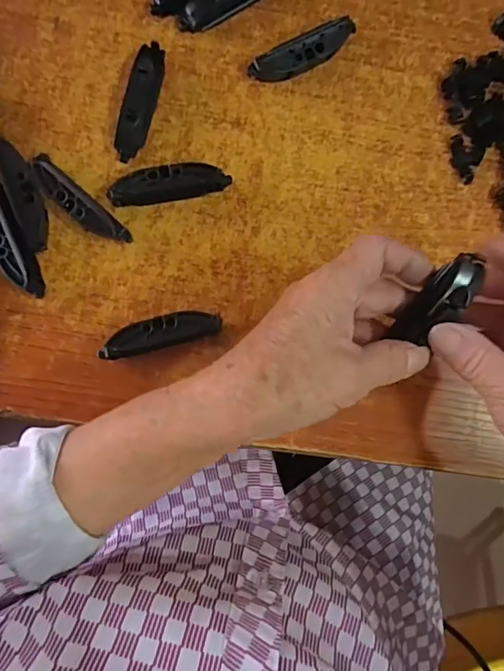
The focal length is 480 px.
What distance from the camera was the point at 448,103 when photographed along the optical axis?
35.0 cm

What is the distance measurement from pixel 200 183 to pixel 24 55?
6.08 inches

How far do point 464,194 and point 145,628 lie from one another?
1.124ft

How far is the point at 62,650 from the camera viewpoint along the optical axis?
0.221m

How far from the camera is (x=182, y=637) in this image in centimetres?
23.4

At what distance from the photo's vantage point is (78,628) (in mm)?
231

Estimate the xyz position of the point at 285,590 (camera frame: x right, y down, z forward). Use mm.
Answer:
(20, 152, 284)

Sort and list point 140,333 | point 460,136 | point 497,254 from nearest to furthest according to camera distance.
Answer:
point 497,254, point 140,333, point 460,136

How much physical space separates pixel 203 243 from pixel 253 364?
15.0 centimetres

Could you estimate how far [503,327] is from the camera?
28.1 centimetres

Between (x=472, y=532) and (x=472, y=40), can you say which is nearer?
(x=472, y=40)

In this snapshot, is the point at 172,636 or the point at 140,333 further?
the point at 140,333

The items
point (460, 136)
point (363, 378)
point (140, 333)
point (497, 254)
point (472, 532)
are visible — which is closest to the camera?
point (363, 378)

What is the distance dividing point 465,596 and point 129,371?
89.2 cm

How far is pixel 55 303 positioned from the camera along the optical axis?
1.072 feet

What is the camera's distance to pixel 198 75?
34.1 cm

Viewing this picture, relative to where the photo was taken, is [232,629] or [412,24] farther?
[412,24]

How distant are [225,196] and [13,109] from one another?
15.8cm

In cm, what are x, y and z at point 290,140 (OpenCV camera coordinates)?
(2.8, -14.1, 34.3)

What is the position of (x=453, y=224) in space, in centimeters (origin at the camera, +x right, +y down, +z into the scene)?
(14.7, -8.1, 34.8)

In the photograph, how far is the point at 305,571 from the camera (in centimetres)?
30.2

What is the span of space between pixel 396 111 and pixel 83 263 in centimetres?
25.0

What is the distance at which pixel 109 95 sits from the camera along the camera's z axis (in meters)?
0.336
